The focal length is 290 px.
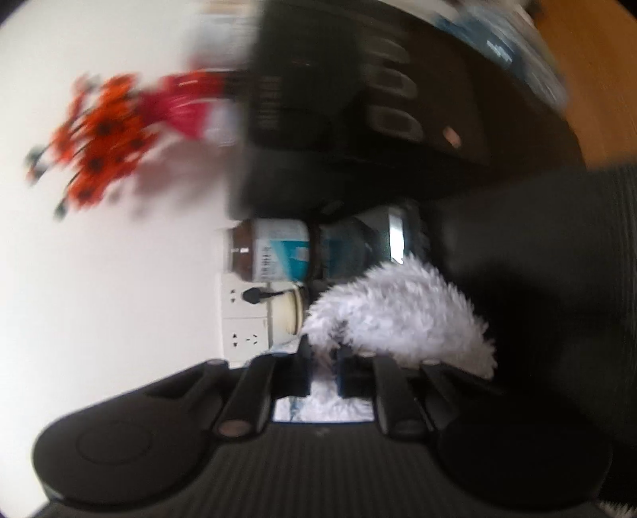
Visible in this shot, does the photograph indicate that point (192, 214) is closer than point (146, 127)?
No

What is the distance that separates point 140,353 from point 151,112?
437 mm

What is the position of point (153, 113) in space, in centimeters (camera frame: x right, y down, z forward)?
(-28.6, -26.7, 39.0)

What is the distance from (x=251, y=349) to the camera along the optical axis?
54.3 cm

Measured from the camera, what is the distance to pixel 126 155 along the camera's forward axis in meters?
0.394

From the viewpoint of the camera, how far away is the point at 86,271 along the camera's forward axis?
43.4cm

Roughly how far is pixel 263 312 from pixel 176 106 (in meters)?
0.400

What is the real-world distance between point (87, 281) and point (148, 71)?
17.97 inches

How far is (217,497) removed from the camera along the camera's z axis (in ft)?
0.118

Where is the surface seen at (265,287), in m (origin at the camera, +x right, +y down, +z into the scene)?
(-0.108, 0.030, 0.554)

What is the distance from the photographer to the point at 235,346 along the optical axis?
21.06 inches

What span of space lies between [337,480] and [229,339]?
53.0 centimetres

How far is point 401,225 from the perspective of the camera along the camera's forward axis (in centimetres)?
22.8

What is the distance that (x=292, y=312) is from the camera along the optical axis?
1.644 ft

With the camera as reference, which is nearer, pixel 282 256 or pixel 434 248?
pixel 434 248

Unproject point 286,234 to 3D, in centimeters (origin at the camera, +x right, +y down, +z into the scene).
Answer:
(-5.1, -5.2, 42.1)

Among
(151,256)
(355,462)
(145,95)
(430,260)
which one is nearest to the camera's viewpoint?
(355,462)

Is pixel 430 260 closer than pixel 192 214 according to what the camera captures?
Yes

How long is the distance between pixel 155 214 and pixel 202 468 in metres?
0.551

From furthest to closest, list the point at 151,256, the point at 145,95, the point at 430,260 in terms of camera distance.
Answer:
the point at 151,256
the point at 145,95
the point at 430,260

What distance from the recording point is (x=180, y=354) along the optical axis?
0.502 m

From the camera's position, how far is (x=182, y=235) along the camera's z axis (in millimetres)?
506

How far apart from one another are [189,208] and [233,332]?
24.9 cm
